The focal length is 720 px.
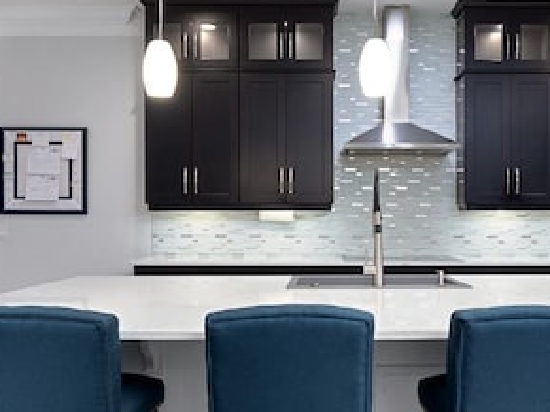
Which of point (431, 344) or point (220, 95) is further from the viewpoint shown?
point (220, 95)

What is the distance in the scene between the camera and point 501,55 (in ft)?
16.7

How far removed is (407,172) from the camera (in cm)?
544

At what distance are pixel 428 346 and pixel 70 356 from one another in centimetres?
116

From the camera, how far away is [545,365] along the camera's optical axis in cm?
170

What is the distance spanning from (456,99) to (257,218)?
5.73 feet

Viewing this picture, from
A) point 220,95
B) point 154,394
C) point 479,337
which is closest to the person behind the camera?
point 479,337

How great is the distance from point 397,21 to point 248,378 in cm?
396

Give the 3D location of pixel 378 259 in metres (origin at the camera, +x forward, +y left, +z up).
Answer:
(2.96, -0.43, -0.23)

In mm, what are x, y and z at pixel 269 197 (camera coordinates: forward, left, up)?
(5147, 31, 56)

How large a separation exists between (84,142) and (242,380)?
409 centimetres

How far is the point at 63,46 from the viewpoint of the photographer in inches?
220

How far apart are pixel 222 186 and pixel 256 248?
60cm

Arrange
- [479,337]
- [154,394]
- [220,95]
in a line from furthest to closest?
[220,95] > [154,394] > [479,337]

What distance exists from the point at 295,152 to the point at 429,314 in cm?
313

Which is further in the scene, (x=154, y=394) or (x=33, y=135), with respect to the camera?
(x=33, y=135)

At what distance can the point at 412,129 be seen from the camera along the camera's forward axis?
498 centimetres

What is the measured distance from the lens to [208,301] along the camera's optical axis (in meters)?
2.48

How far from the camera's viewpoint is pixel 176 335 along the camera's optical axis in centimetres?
191

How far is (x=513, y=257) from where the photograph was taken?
535cm

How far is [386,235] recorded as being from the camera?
5.47 m

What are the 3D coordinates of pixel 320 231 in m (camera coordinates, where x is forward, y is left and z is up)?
(5.47, -0.35, -0.20)

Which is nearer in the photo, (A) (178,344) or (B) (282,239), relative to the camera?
(A) (178,344)
